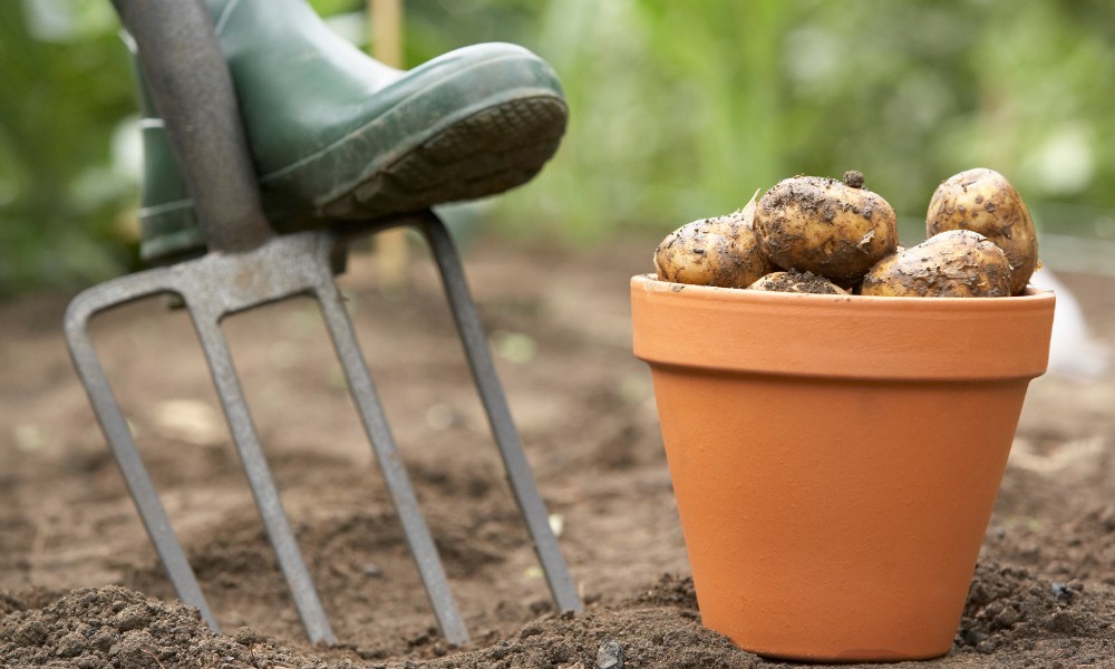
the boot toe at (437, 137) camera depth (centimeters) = 76.6
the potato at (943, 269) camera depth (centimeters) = 66.6
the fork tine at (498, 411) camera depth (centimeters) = 86.8
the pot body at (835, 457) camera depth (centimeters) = 66.8
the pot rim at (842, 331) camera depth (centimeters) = 65.0
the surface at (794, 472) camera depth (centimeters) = 67.5
